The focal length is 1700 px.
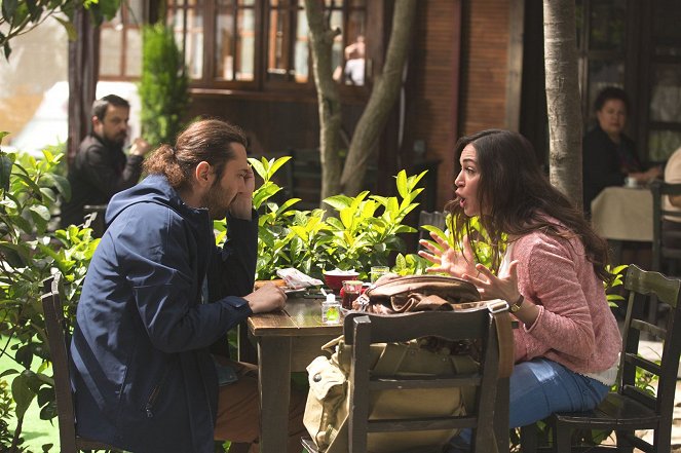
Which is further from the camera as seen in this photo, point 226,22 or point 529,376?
point 226,22

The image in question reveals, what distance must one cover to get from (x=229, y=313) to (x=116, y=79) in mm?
8877

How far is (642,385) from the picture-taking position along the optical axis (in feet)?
23.0

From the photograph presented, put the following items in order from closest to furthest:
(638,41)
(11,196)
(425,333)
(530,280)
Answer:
(425,333), (530,280), (11,196), (638,41)

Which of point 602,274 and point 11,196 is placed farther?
point 11,196

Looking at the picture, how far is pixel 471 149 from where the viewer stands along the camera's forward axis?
223 inches

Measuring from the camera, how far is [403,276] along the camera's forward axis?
5.06 meters

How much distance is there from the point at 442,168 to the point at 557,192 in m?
9.21

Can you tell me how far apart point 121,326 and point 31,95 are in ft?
24.2

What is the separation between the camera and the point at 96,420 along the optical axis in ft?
17.3

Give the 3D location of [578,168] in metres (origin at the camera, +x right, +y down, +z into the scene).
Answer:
(0.97, -0.23, 6.92)

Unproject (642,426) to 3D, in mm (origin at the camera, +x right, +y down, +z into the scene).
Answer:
(1004, 666, 5644)

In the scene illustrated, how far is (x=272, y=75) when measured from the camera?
15407 mm

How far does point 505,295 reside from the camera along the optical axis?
5.19 meters

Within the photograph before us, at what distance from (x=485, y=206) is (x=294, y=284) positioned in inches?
33.6

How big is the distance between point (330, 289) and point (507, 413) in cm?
134

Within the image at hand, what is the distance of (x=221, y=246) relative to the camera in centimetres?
655

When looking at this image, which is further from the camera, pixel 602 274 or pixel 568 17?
pixel 568 17

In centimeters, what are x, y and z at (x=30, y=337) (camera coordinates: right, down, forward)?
(-115, 41, 628)

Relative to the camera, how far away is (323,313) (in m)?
5.51

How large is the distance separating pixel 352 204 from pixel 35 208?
49.7 inches

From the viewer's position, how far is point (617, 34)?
14197 mm

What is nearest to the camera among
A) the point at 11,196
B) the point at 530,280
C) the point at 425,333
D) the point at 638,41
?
the point at 425,333
